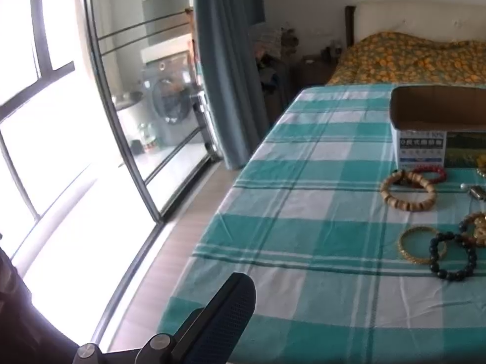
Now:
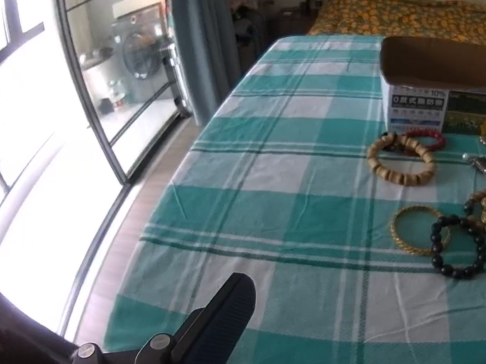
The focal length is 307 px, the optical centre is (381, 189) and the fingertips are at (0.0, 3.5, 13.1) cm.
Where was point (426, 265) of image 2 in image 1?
[426, 270]
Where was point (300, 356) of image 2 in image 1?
[324, 339]
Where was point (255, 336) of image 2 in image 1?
[289, 324]
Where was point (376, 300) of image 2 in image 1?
[385, 297]
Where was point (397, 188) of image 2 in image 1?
[404, 214]
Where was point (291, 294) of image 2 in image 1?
[318, 293]
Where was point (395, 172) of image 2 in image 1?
[402, 201]
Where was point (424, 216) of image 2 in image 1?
[426, 235]
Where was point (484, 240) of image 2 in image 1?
[474, 251]
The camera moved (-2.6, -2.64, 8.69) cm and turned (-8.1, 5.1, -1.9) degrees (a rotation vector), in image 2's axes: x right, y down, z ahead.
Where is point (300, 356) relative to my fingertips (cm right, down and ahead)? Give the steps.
Match in image 1: (324, 339)
Lens distortion: too large to triangulate
Depth ~ 22.6 cm
Right of the camera ~ -6.8 cm
Down from the camera ~ 14.2 cm
From the fingertips = (right, down, depth) - fingertips = (-6.8, 14.2, 22.6) - (0.0, 3.5, 13.1) = (-6.8, 10.7, 9.5) cm
Between the fingers? no
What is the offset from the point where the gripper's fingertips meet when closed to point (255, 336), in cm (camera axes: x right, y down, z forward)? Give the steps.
Match in image 1: (289, 324)
Lens distortion: too large to triangulate
Depth ~ 23.3 cm
Right of the camera ~ -11.1 cm
Down from the camera ~ 13.0 cm
From the fingertips = (right, down, depth) - fingertips = (-11.1, 13.0, 23.3) - (0.0, 3.5, 13.1) = (-11.1, 9.5, 10.2) cm
Between the fingers? no
